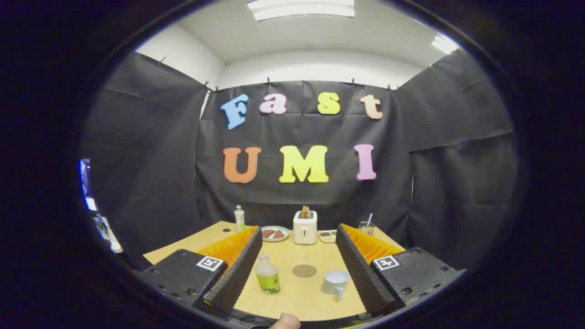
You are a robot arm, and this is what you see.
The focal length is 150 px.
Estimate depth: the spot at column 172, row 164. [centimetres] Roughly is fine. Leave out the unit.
81
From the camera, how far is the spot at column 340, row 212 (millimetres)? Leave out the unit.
973
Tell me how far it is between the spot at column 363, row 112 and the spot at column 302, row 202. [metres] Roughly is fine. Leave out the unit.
0.96
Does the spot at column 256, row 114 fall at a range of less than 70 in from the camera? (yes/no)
yes
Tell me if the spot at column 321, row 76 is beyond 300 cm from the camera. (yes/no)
no
